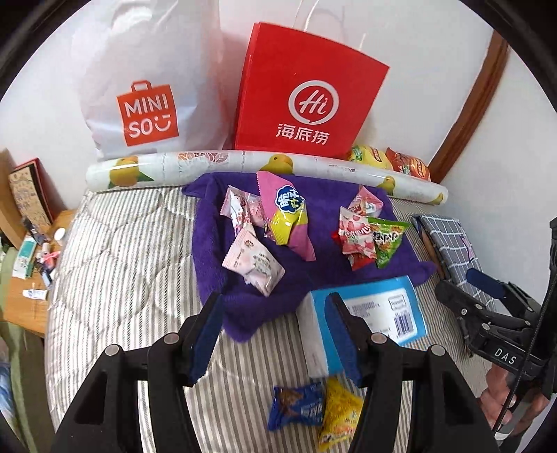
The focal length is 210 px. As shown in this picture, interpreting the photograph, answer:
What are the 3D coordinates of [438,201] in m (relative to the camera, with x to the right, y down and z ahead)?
(0.475, -0.117, 0.480)

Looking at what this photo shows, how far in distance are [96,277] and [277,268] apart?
0.796ft

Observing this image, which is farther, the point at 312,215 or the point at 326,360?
the point at 312,215

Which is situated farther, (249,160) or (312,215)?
(312,215)

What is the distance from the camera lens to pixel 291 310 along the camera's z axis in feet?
0.759

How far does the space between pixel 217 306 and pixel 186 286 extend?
0.525 feet

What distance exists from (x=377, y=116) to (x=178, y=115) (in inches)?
18.36

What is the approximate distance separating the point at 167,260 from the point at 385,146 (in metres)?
0.616

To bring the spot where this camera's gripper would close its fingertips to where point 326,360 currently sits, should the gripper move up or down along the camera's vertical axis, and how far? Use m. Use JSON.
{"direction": "down", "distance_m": 0.074}

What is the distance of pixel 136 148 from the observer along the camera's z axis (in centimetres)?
25.5

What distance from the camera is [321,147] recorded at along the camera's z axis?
0.365m

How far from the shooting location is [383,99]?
15.51 inches

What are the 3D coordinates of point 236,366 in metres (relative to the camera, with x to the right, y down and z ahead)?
(-0.041, 0.133, 0.198)

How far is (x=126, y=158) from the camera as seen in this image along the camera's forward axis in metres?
0.253

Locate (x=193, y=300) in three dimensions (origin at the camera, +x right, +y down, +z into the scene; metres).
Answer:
(-0.096, 0.068, 0.231)

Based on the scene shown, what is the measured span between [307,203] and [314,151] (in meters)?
0.105

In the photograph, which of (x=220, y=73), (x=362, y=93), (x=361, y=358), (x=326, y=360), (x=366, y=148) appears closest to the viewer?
(x=361, y=358)

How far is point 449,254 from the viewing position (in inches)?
13.30

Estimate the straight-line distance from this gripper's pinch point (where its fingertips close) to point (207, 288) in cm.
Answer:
9.8

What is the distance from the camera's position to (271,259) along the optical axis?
248 mm

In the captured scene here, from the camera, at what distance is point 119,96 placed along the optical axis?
182mm

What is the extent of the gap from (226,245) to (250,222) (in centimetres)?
4.2

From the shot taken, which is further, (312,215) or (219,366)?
(312,215)

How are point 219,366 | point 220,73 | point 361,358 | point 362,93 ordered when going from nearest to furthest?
1. point 361,358
2. point 219,366
3. point 220,73
4. point 362,93

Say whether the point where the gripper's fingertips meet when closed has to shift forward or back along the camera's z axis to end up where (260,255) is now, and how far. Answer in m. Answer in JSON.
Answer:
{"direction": "forward", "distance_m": 0.108}

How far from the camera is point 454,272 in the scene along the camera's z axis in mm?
313

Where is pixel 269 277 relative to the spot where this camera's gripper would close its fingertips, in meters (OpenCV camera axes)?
(-0.006, 0.004, 0.103)
